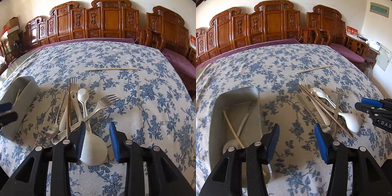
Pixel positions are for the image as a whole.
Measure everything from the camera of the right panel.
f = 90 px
**Question:** If you stretched a string from the chopstick seen at x=232, y=129 straight to the cloth seen at x=314, y=69, how long would it be in mm? A rough figure will do.
**Answer:** About 356 millimeters, straight-line.

**Question:** Which of these is closer to the viewer: the chopstick seen at x=232, y=129 or the cloth seen at x=314, y=69?
**Answer:** I'd say the chopstick.

**Question:** Okay, the grey tray seen at x=240, y=90 versus the point at x=236, y=154: which one's closer to the camera?
**Answer:** The point at x=236, y=154 is closer.

**Question:** From this vantage point, how far off is the point at x=222, y=113 in mm? A rough figure will do.
**Answer:** It's about 192 millimeters away.

**Question:** Along the viewing direction, how far away is the point at x=301, y=24 in mm? A rough figure will do.
**Answer:** Looks like 1006 millimeters.

**Question:** What's the range from the camera to the point at x=339, y=69 in mm? A rough figure will do.
**Answer:** The depth is 398 millimeters.

**Question:** distance camera the point at x=343, y=149
(Unit: mm) A rough figure will do.
**Answer:** Estimated at 63 millimeters.

**Question:** Calculate the distance from the grey tray seen at x=240, y=90 to the point at x=311, y=84. (Unit: mm) A rough figure will do.
**Answer:** My estimate is 215 millimeters.

